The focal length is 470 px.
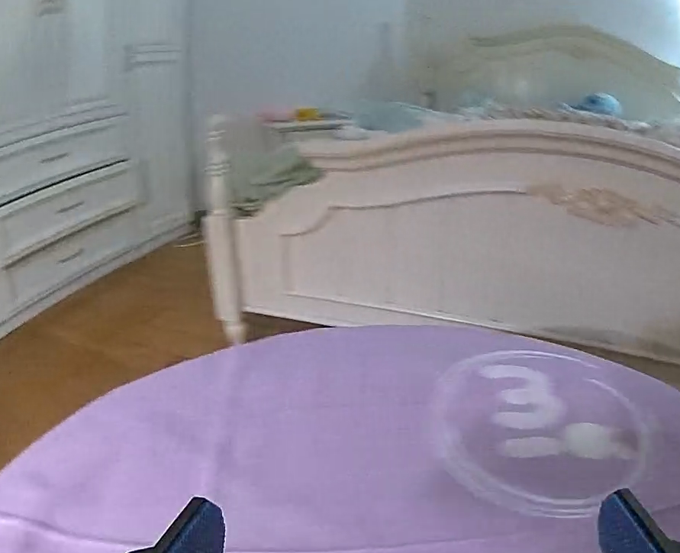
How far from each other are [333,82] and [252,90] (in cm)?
52.5

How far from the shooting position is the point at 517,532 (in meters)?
0.20

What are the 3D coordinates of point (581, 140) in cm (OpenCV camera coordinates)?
(46.2, -29.1, 82.7)

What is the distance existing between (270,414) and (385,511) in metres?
0.10

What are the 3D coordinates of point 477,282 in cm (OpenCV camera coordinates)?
(31.5, 1.0, 105.8)

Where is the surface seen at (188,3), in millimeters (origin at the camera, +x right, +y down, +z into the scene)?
(-938, -1644, 2355)

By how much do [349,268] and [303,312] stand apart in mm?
209

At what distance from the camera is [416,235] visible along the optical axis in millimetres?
1077

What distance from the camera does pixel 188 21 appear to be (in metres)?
2.40

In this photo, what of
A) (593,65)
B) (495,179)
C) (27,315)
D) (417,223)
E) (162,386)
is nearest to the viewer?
(162,386)

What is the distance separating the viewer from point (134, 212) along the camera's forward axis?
235.9 centimetres

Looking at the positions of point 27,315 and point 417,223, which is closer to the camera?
point 417,223

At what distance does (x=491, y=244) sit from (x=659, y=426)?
2.585 ft

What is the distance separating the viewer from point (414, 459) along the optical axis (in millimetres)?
249

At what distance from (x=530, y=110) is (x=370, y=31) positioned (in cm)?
118.0

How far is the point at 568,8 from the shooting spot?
2.37 metres

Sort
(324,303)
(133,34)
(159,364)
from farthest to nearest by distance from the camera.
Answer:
(133,34), (159,364), (324,303)

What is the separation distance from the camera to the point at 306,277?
1250 mm

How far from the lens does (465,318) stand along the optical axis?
43.47 inches

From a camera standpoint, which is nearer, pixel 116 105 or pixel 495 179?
pixel 495 179

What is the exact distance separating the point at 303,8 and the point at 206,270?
1764 mm

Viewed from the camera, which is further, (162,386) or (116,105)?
(116,105)

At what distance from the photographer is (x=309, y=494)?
0.752ft
